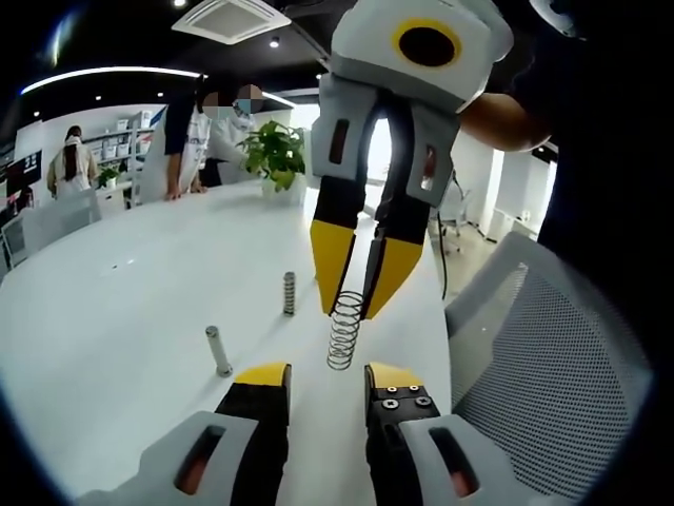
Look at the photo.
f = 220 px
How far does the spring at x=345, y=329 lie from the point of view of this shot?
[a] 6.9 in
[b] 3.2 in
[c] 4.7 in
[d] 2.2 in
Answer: c
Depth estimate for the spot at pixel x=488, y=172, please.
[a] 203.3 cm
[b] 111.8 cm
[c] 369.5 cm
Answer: c
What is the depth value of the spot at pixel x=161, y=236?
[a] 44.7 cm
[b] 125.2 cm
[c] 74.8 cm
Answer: a
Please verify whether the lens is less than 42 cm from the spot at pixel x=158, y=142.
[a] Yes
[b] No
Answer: b
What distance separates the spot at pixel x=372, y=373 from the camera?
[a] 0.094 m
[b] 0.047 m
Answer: a
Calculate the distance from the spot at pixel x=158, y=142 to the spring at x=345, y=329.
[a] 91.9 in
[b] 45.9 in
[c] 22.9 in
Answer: b
